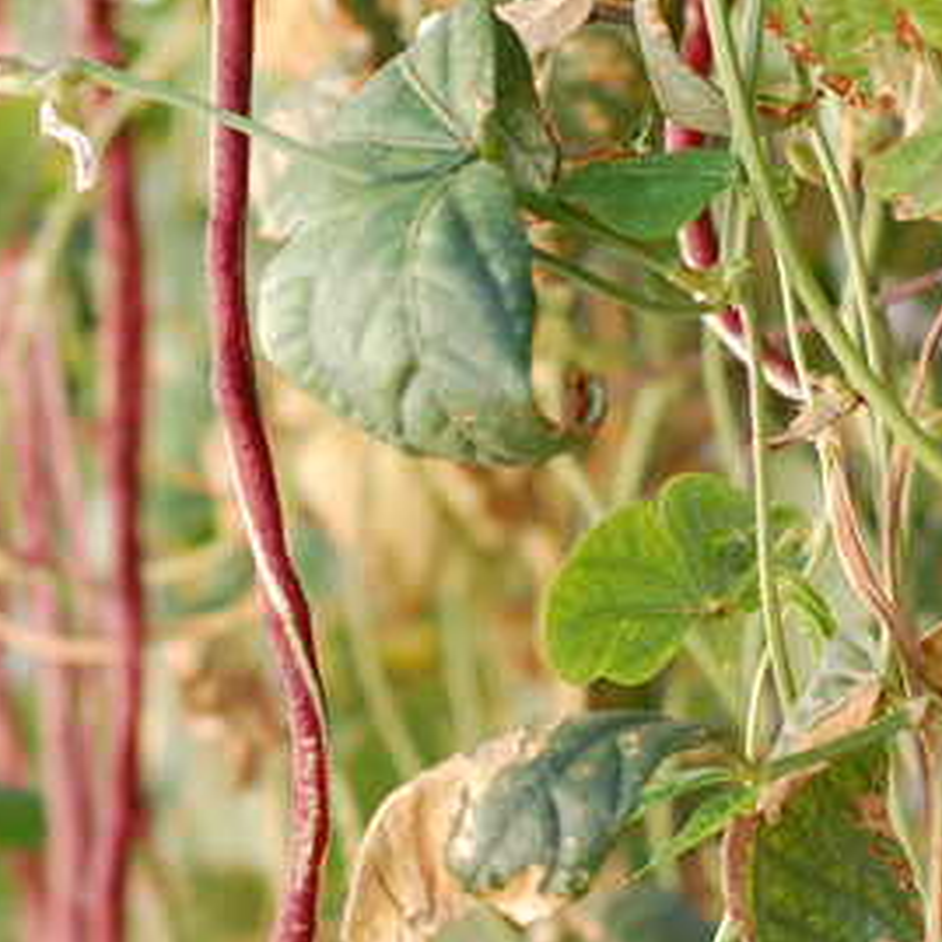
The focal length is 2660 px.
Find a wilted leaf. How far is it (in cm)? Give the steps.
Position in the image: (499, 835)
Edges: (341, 936), (695, 719)
Size in the image = √((695 − 341)² + (936 − 719)²) = 415 px
Actual size ≈ 8.3 cm
Depth = focal length × actual size ÷ size in the image = 2660 × 8.3 ÷ 415 = 53.2 cm
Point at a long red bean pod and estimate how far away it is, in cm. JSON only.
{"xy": [229, 148], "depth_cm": 53.9}
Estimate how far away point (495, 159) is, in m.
0.506
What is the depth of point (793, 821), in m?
0.543
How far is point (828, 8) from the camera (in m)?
0.508
